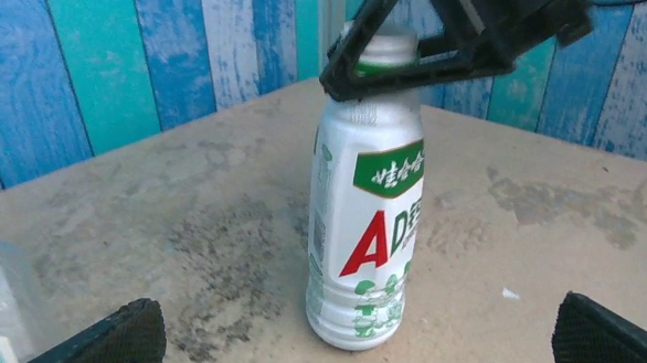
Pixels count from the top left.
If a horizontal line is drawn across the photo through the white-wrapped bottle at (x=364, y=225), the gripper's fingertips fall below it.
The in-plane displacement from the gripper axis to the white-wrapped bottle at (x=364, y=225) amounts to 4 millimetres to the right and 57 millimetres down.
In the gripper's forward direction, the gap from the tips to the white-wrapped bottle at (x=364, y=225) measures 121 millimetres.
